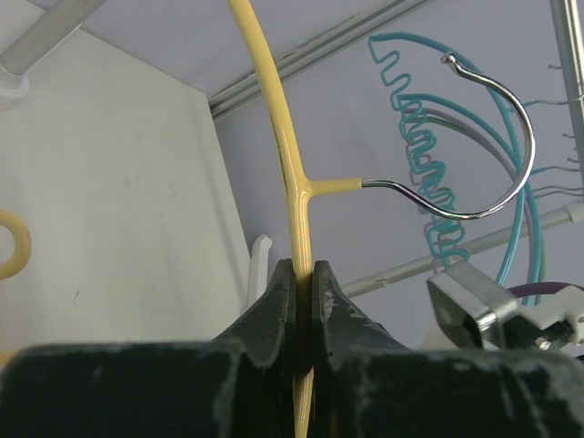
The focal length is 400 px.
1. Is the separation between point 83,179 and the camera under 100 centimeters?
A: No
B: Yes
B: Yes
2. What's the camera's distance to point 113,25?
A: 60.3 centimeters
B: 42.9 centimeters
A: 60.3 centimeters
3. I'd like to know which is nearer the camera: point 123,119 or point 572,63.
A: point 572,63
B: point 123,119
A: point 572,63
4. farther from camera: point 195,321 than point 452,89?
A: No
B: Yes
A: No
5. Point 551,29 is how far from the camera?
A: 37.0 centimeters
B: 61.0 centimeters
B: 61.0 centimeters
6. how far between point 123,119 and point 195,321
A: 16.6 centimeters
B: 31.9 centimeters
B: 31.9 centimeters
